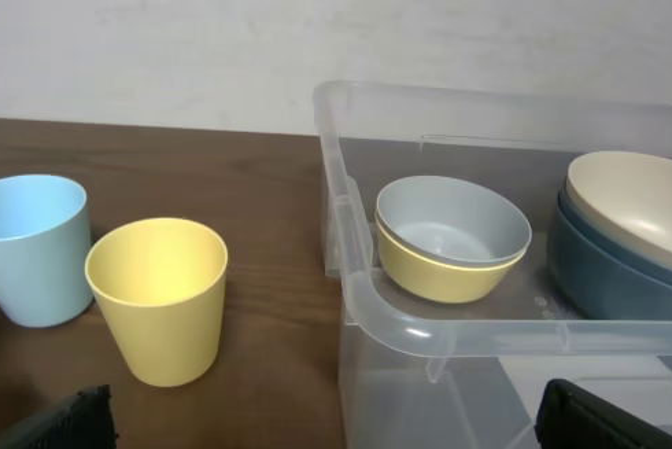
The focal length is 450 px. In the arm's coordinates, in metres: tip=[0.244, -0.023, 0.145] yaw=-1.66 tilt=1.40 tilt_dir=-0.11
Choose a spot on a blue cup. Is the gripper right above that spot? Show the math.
Blue cup: at (17, 220)
Spot straight below the gripper: below the image
Gap right in the image ≈ -0.200 m
Gap up in the image ≈ 0.203 m
Image right, in the arm's axes = (cos(yaw), sin(yaw)) = (cos(-1.66), sin(-1.66)) = (-0.089, -0.996)
Image up, in the arm's axes = (-sin(yaw), cos(yaw)) = (0.996, -0.089)
Move = gap right × image right + gap up × image up = -0.200 × (-0.089, -0.996) + 0.203 × (0.996, -0.089) = (0.220, 0.181) m
New position = tip + move = (0.244, -0.023) + (0.220, 0.181) = (0.464, 0.158) m
Length of the move = √(0.220² + 0.181²) = 0.285 m
Lined up (within 0.02 m)? 0.285 ≥ 0.02, so no
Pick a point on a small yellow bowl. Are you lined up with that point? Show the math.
Small yellow bowl: at (446, 283)
Spot straight below the gripper: below the image
Gap right in the image ≈ 0.109 m
Gap up in the image ≈ 0.193 m
Image right, in the arm's axes = (cos(yaw), sin(yaw)) = (cos(-1.66), sin(-1.66)) = (-0.089, -0.996)
Image up, in the arm's axes = (-sin(yaw), cos(yaw)) = (0.996, -0.089)
Move = gap right × image right + gap up × image up = 0.109 × (-0.089, -0.996) + 0.193 × (0.996, -0.089) = (0.183, -0.126) m
New position = tip + move = (0.244, -0.023) + (0.183, -0.126) = (0.427, -0.149) m
Length of the move = √(0.183² + (-0.126)²) = 0.222 m
Lined up (within 0.02 m)? 0.222 ≥ 0.02, so no
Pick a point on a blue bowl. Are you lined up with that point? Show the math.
Blue bowl: at (613, 293)
Spot straight below the gripper: below the image
Gap right in the image ≈ 0.220 m
Gap up in the image ≈ 0.174 m
Image right, in the arm's axes = (cos(yaw), sin(yaw)) = (cos(-1.66), sin(-1.66)) = (-0.089, -0.996)
Image up, in the arm's axes = (-sin(yaw), cos(yaw)) = (0.996, -0.089)
Move = gap right × image right + gap up × image up = 0.220 × (-0.089, -0.996) + 0.174 × (0.996, -0.089) = (0.154, -0.235) m
New position = tip + move = (0.244, -0.023) + (0.154, -0.235) = (0.398, -0.258) m
Length of the move = √(0.154² + (-0.235)²) = 0.281 m
Lined up (within 0.02 m)? 0.281 ≥ 0.02, so no
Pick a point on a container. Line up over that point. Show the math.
Container: at (468, 345)
Spot straight below the gripper: below the image
Gap right in the image ≈ 0.058 m
Gap up in the image ≈ 0.049 m
Image right, in the arm's axes = (cos(yaw), sin(yaw)) = (cos(-1.66), sin(-1.66)) = (-0.089, -0.996)
Image up, in the arm's axes = (-sin(yaw), cos(yaw)) = (0.996, -0.089)
Move = gap right × image right + gap up × image up = 0.058 × (-0.089, -0.996) + 0.049 × (0.996, -0.089) = (0.044, -0.062) m
New position = tip + move = (0.244, -0.023) + (0.044, -0.062) = (0.288, -0.085) m
Length of the move = √(0.044² + (-0.062)²) = 0.076 m
Lined up already (within 0.02 m)? 0.076 ≥ 0.02, so no
